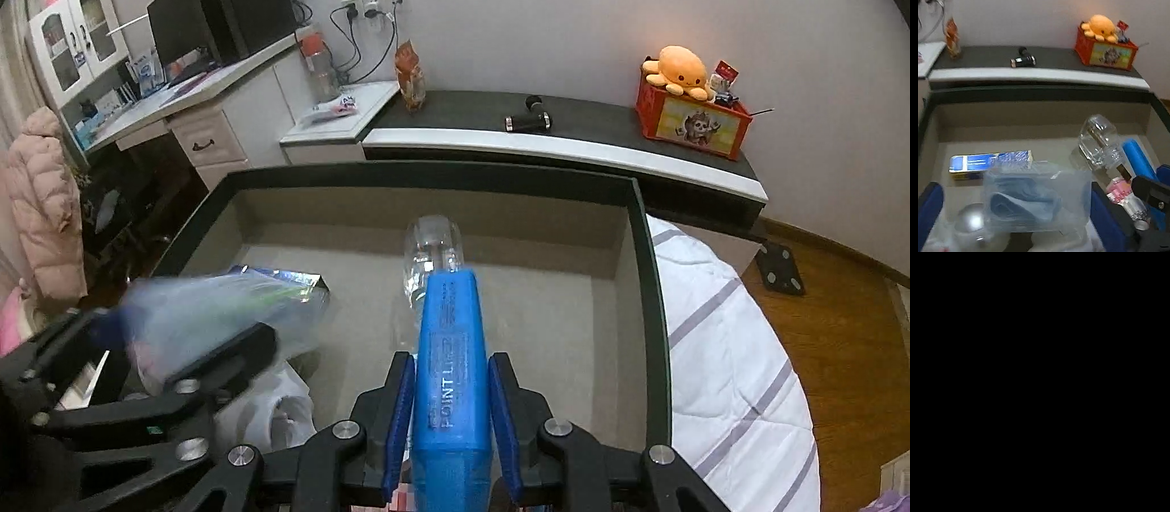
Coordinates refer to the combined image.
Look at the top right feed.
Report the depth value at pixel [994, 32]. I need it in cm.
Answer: 104.6
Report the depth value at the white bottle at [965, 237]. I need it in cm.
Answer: 10.5
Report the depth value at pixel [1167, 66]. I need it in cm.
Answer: 136.4
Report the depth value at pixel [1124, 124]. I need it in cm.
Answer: 25.7
